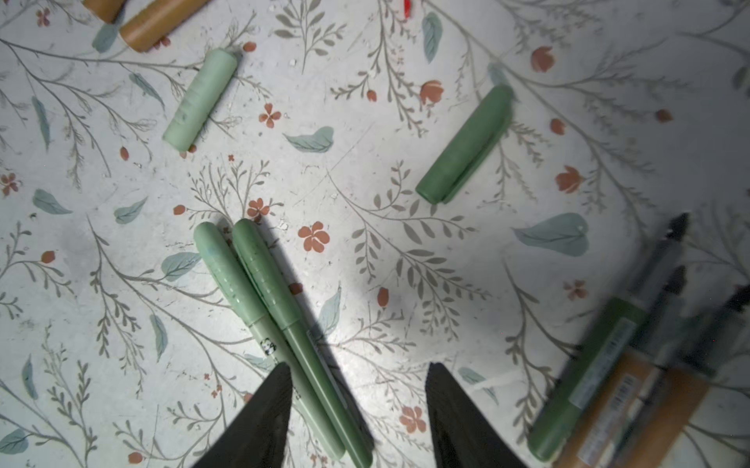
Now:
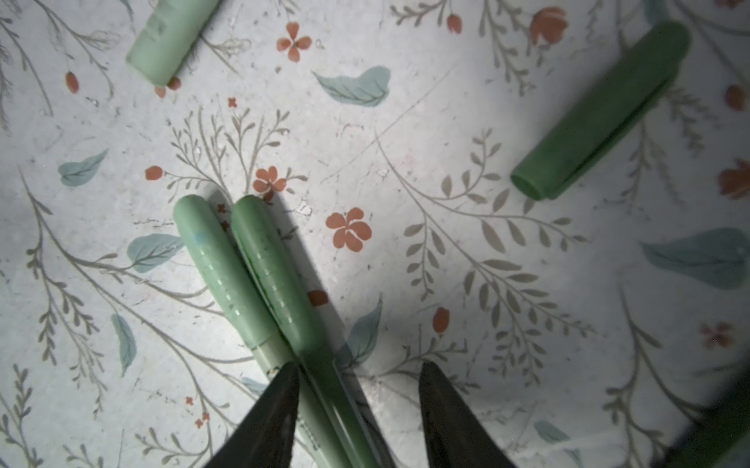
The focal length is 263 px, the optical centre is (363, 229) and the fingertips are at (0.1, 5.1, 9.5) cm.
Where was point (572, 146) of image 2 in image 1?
[449, 166]
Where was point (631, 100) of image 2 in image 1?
[483, 134]
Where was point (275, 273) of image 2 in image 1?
[263, 270]
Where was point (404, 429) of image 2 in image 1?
[365, 383]
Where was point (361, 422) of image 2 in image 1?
[332, 381]
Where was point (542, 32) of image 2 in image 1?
[428, 96]
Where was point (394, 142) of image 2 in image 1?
[340, 175]
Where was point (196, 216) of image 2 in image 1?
[208, 236]
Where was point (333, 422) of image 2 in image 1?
[310, 379]
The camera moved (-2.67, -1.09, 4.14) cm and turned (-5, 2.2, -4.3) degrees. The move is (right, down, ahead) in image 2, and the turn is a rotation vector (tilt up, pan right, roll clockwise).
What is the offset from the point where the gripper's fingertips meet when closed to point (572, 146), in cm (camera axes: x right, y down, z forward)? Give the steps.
Match in image 1: (449, 166)
Lens distortion: small
With the camera's turn undone = (449, 166) rotated by (5, -2.2, 4.3) degrees = (445, 149)
Parallax in x = 445 - 572 = -127 px
Pixels from centre = 445 - 363 = 82 px
Depth = (focal length · move right - pixels from centre · move ahead) / parallax = (263 · (-2.67) - 82 · 4.14) / (-127) = (-702.21 - 339.48) / (-127) = -1041.69 / (-127) = 8.2 cm
Right of the camera ≈ 6.5 cm
Down from the camera ≈ -2.4 cm
From the fingertips = (right, down, depth) - fingertips = (6.5, -2.4, 8.2) - (0.1, 5.1, 9.5) = (6.4, -7.5, -1.3) cm
Between the fingers? no
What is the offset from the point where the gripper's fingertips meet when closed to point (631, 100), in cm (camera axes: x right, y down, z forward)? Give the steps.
Match in image 1: (483, 134)
Lens distortion: small
With the camera's turn undone = (483, 134) rotated by (5, -2.2, 4.3) degrees = (483, 118)
Parallax in x = 483 - 631 = -148 px
Pixels from centre = 483 - 363 = 120 px
Depth = (focal length · move right - pixels from centre · move ahead) / parallax = (263 · (-2.67) - 120 · 4.14) / (-148) = (-702.21 - 496.8) / (-148) = -1199.01 / (-148) = 8.1 cm
Right of the camera ≈ 8.3 cm
Down from the camera ≈ -3.7 cm
From the fingertips = (right, down, depth) - fingertips = (8.3, -3.7, 8.1) - (0.1, 5.1, 9.5) = (8.2, -8.8, -1.4) cm
Between the fingers? no
